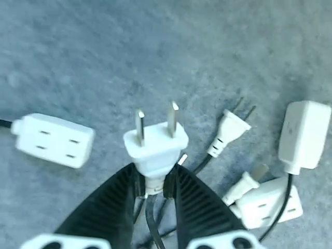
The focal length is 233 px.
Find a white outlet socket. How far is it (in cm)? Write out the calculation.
Position in the image: (53, 140)
Endpoints: (45, 159), (57, 118)
Apparent size = √((57 - 45)² + (159 - 118)²) = 43 px
Physical size ≈ 3.1 cm
Depth = focal length · physical size / apparent size = 233 · 3.1 / 43 = 16.8 cm
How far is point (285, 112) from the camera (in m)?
0.198
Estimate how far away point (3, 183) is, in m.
0.193
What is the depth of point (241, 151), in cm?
20.1
